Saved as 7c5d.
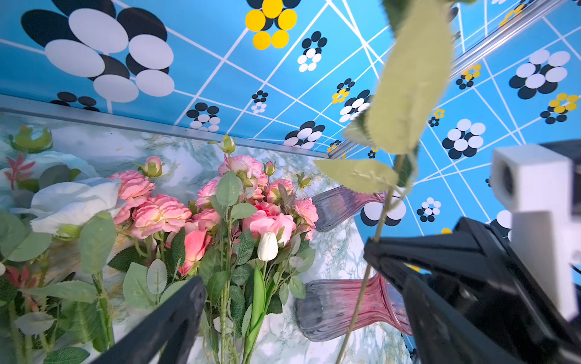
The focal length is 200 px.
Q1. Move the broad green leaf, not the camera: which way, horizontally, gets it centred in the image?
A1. Right

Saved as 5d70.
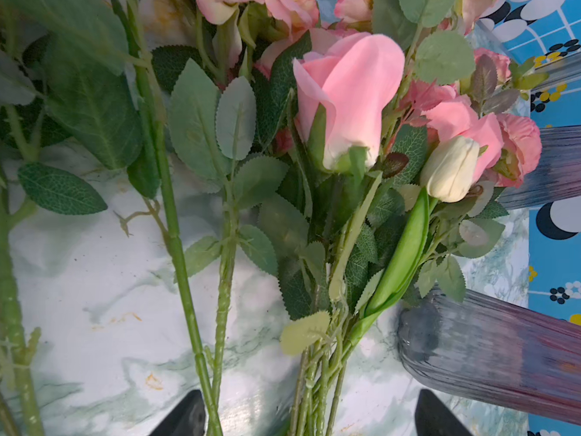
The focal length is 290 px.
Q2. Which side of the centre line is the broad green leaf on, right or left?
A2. Left

